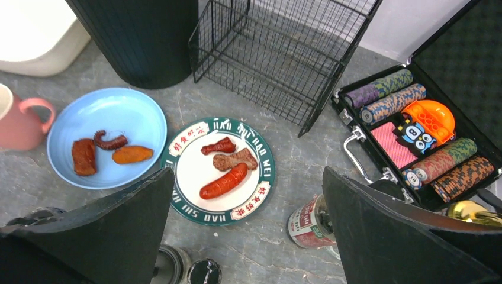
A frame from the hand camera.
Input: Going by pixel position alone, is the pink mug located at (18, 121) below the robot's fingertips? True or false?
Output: false
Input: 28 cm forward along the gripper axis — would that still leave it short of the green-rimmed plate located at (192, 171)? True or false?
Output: false
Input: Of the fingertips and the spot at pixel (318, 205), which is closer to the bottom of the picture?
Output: the spot at pixel (318, 205)
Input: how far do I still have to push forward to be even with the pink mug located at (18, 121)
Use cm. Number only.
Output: 19.0
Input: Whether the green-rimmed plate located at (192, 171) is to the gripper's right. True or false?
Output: false
